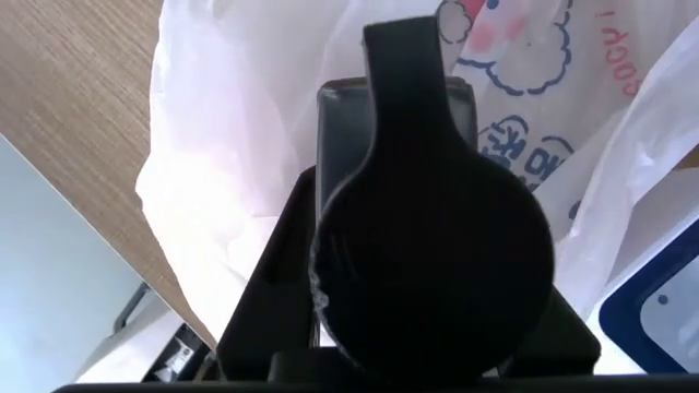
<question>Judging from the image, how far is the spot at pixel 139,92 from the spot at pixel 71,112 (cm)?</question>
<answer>~4.7 centimeters</answer>
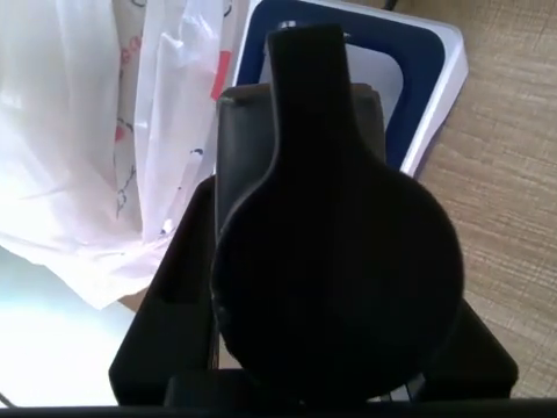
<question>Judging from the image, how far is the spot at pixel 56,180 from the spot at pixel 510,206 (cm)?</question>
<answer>~28.6 centimeters</answer>
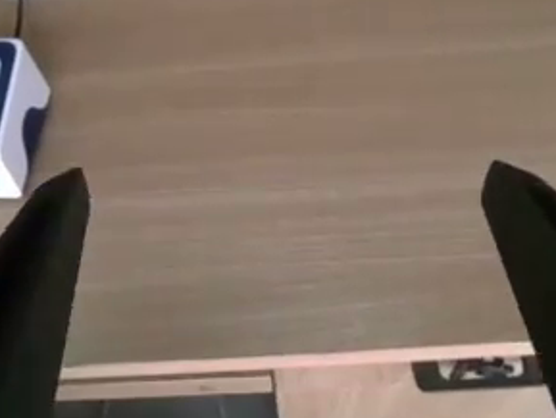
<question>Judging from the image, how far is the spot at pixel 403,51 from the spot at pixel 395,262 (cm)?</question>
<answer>~19.5 centimeters</answer>
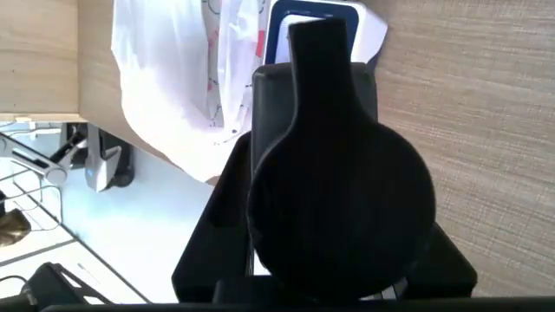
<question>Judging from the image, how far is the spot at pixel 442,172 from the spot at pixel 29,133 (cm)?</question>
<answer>~291.5 centimeters</answer>
